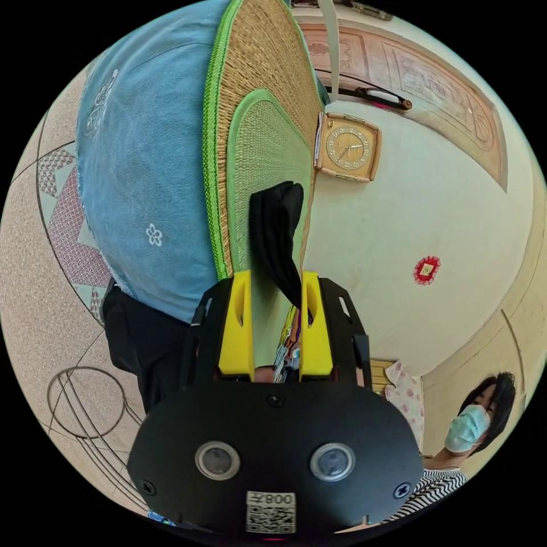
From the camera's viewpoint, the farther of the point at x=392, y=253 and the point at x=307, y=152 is the point at x=392, y=253.
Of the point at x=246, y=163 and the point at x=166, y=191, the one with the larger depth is the point at x=246, y=163.
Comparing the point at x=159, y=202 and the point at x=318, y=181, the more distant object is the point at x=318, y=181.
